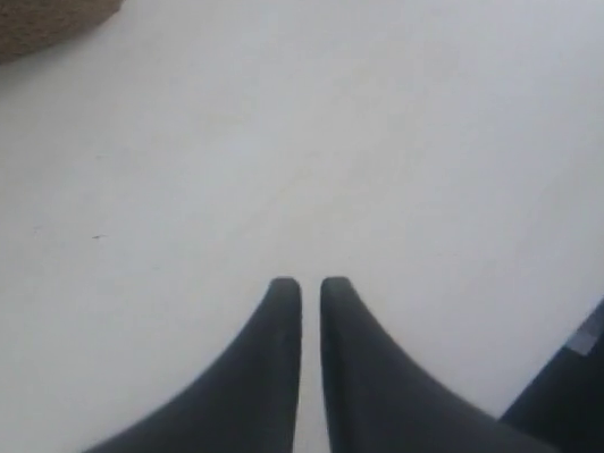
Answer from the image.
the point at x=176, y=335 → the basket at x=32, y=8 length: 0.220 m.
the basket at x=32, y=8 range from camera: 0.314 m.
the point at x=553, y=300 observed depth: 0.434 m.
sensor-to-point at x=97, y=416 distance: 0.375 m.
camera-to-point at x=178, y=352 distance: 0.390 m.
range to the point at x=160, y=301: 0.394 m.
